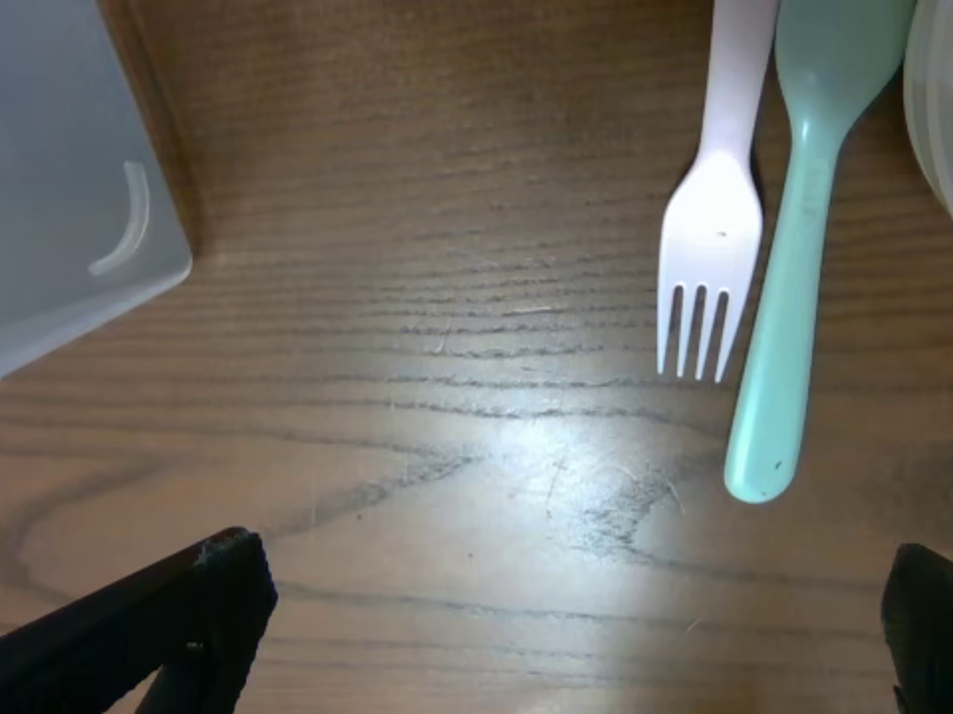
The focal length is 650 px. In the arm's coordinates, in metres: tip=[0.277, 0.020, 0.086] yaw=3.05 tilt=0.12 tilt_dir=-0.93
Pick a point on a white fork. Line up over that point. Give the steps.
White fork: pixel (713, 221)
Spot straight below the gripper: (597, 360)
Offset right in the image ≈ 0.029 m
Offset up in the image ≈ 0.042 m
Image right, in the arm's axes = (cos(yaw), sin(yaw)) = (cos(3.05), sin(3.05)) = (-0.996, 0.091)
Image up, in the arm's axes = (-sin(yaw), cos(yaw)) = (-0.091, -0.996)
Move = offset right * image right + offset up * image up = 0.029 * (-0.996, 0.091) + 0.042 * (-0.091, -0.996) = (-0.033, -0.039) m
Goal = tip + move = (0.277, 0.020) + (-0.033, -0.039) = (0.244, -0.019) m
Length of the move = sqrt((-0.033)^2 + (-0.039)^2) = 0.051 m
Lined up already (within 0.02 m)? 0.051 >= 0.02, so no
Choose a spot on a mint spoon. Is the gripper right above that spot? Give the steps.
Mint spoon: pixel (840, 36)
Spot straight below the gripper: (597, 360)
Offset right in the image ≈ 0.056 m
Offset up in the image ≈ 0.086 m
Image right, in the arm's axes = (cos(yaw), sin(yaw)) = (cos(3.05), sin(3.05)) = (-0.996, 0.091)
Image up, in the arm's axes = (-sin(yaw), cos(yaw)) = (-0.091, -0.996)
Move = offset right * image right + offset up * image up = 0.056 * (-0.996, 0.091) + 0.086 * (-0.091, -0.996) = (-0.064, -0.081) m
Goal = tip + move = (0.277, 0.020) + (-0.064, -0.081) = (0.213, -0.061) m
Length of the move = sqrt((-0.064)^2 + (-0.081)^2) = 0.103 m
Lined up (within 0.02 m)? 0.103 >= 0.02, so no
